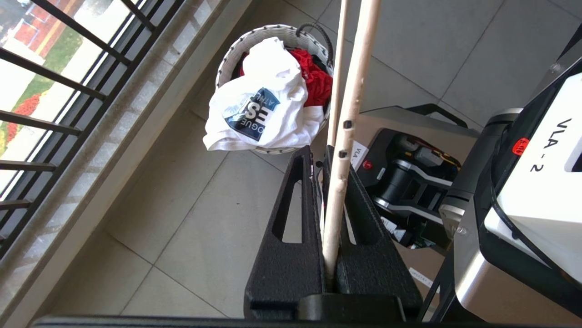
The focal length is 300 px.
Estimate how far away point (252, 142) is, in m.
0.803
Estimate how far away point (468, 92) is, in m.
1.187
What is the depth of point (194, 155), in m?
1.175
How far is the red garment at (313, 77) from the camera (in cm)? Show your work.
Actual span ≈ 16.8 cm
Opposite edges: (307, 51), (321, 105)
Span in pixels = √((321 − 307)² + (105 − 51)²) = 56 px
Distance = focal length × actual span ÷ span in pixels = 300 × 16.8 ÷ 56 = 90.0 cm
